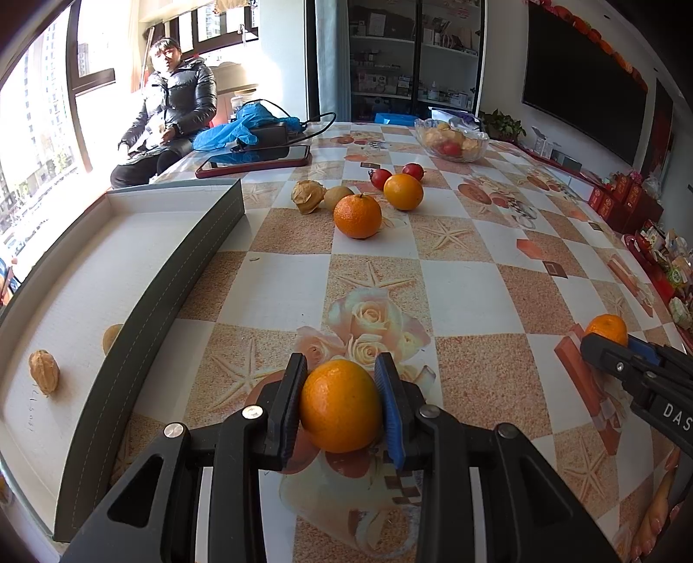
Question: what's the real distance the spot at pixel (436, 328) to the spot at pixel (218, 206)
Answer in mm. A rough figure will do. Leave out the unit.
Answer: 171

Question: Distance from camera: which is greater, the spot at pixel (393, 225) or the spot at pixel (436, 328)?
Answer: spot at pixel (393, 225)

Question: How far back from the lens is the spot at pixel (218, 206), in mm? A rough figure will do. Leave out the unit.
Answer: 175

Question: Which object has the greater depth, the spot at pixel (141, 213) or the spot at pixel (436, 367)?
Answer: spot at pixel (141, 213)

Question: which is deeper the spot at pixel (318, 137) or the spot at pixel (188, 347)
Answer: spot at pixel (318, 137)

